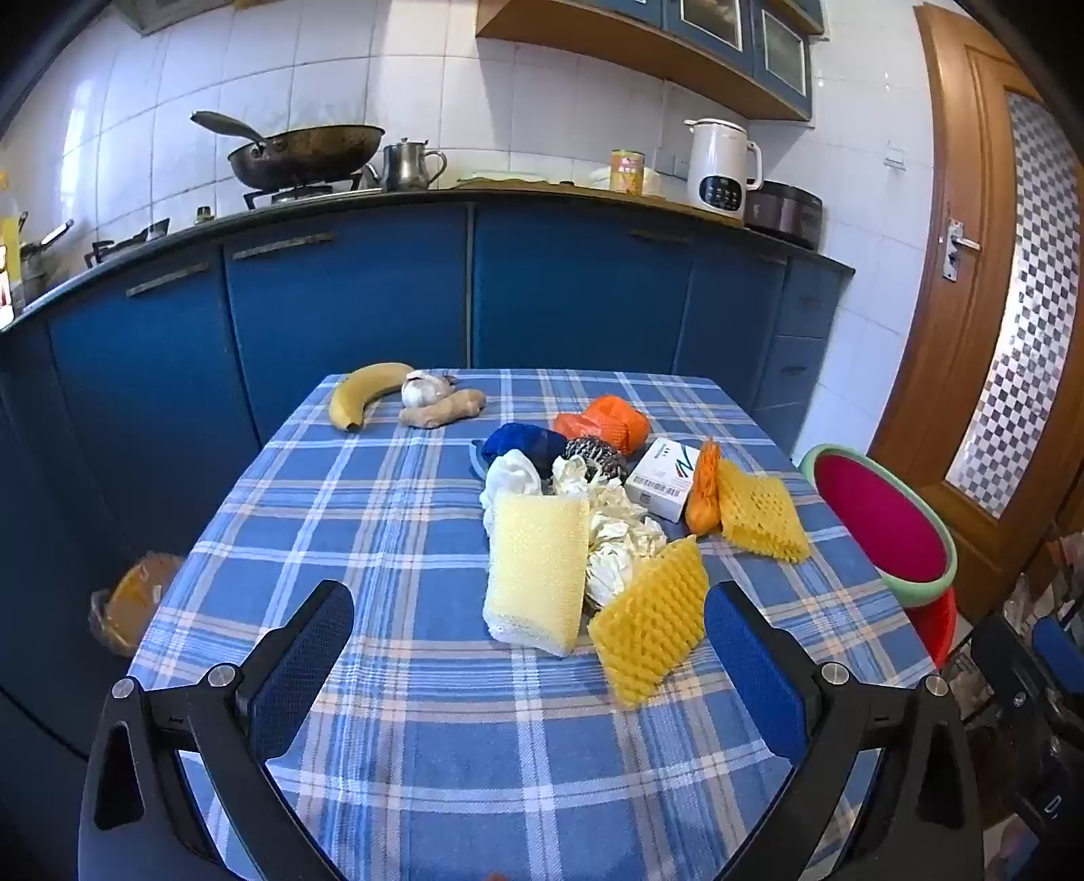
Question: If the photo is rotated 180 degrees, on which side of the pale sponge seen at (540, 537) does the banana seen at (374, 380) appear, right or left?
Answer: right

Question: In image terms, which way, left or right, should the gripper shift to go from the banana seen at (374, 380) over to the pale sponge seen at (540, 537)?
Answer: right

